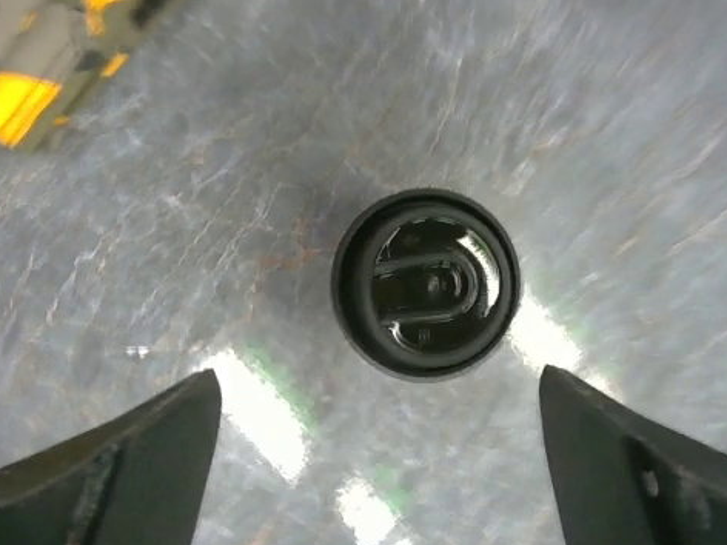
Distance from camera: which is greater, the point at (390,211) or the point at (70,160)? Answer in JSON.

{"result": "point at (70,160)"}

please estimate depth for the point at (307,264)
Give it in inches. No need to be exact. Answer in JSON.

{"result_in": 15}

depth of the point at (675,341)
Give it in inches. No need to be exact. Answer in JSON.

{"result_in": 16}

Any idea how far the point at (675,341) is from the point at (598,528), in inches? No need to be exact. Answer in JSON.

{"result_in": 13}

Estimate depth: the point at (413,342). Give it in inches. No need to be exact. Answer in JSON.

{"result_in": 10}

